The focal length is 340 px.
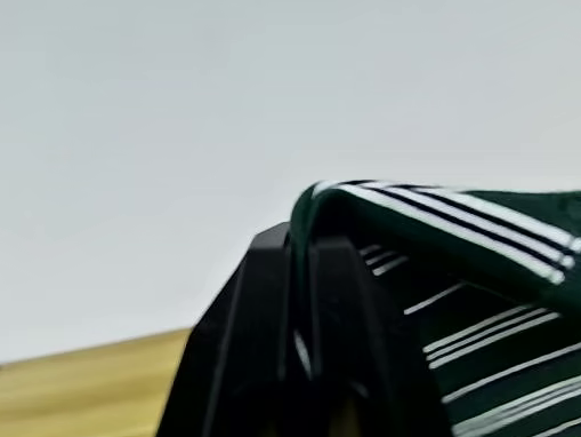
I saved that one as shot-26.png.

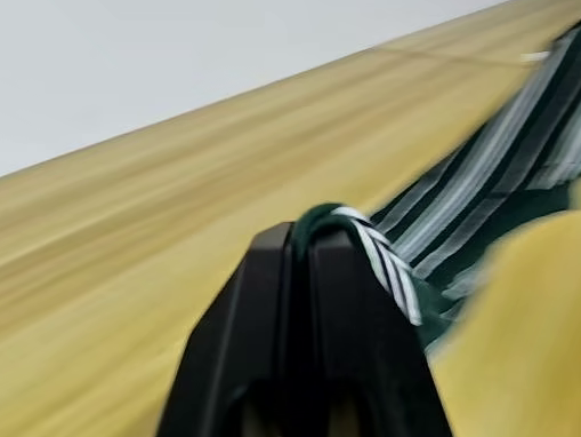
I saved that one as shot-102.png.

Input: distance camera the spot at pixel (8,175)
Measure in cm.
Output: It's 53.0 cm away.
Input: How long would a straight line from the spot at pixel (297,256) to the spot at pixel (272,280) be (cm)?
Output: They're about 1.1 cm apart.
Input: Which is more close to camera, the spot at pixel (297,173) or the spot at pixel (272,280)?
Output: The closer one is the spot at pixel (272,280).
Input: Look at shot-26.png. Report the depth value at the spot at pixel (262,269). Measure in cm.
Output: It's roughly 7.0 cm from the lens.
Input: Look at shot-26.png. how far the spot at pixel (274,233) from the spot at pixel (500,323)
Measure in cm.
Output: 7.1 cm
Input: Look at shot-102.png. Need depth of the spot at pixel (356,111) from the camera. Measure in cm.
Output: Around 64.5 cm.
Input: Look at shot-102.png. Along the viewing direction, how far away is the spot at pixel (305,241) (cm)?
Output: About 8.0 cm.
